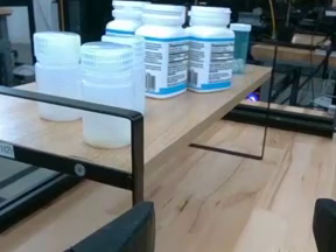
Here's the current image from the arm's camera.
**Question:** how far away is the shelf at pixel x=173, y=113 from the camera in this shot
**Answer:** Looks like 31.9 centimetres.

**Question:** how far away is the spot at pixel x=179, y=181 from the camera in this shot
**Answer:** Looks like 51.8 centimetres.

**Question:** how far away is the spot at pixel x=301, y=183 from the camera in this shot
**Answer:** Looks like 52.2 centimetres.

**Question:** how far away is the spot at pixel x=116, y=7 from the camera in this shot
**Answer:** Looks like 39.7 centimetres.

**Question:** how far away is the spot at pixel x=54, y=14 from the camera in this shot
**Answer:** Looks like 415.2 centimetres.

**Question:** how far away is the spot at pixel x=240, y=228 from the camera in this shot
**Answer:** Looks like 41.4 centimetres.

